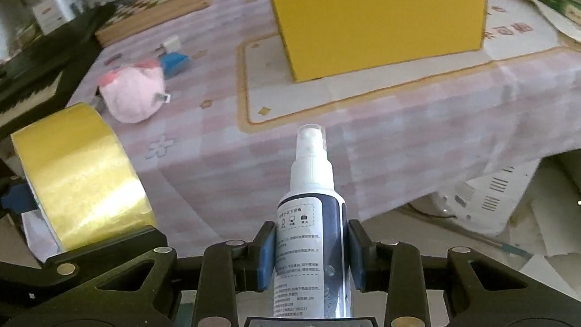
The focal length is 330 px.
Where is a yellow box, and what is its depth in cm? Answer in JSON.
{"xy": [364, 1], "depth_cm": 30.9}
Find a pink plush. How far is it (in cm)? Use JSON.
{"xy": [133, 93], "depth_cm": 34.9}
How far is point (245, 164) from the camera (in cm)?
34.2
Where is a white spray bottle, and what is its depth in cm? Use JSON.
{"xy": [312, 279], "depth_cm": 11.3}
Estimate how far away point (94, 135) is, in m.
0.112
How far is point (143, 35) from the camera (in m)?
0.621
